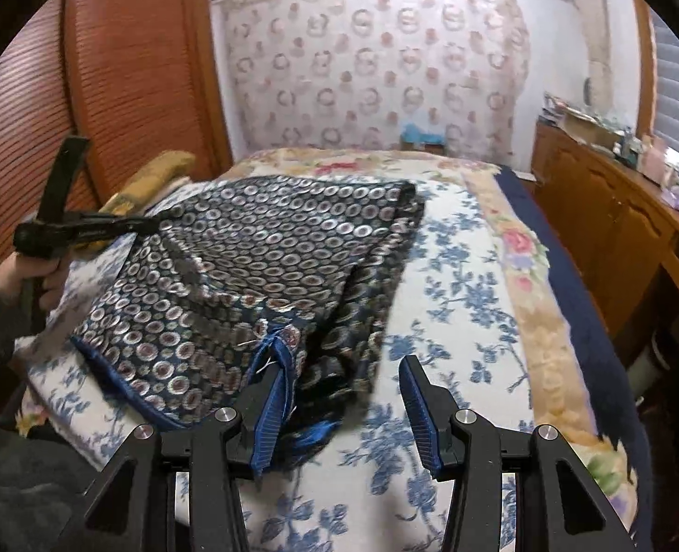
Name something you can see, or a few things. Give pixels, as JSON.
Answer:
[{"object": "wooden slatted panel", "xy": [119, 94]}]

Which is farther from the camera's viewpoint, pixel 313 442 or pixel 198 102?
pixel 198 102

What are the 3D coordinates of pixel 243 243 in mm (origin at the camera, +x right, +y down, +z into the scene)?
(-99, -34, 284)

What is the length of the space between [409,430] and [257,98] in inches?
96.42

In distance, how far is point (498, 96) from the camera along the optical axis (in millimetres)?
1505

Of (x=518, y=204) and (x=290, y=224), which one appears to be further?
(x=518, y=204)

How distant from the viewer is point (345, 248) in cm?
26.0

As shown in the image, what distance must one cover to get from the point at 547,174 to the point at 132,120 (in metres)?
2.360

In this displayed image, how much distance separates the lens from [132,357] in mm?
169

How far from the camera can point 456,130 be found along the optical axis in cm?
177.4

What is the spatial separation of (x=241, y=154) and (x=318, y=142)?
71.7 centimetres

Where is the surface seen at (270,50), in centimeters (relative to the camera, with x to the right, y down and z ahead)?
(-53.8, -173.3, 164.3)

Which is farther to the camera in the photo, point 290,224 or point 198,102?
point 198,102

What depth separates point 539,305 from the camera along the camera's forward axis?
54.6 cm

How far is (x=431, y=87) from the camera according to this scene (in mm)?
1638

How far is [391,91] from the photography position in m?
1.730

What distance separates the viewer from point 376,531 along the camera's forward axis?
0.104 m

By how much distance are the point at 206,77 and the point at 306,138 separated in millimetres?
1064
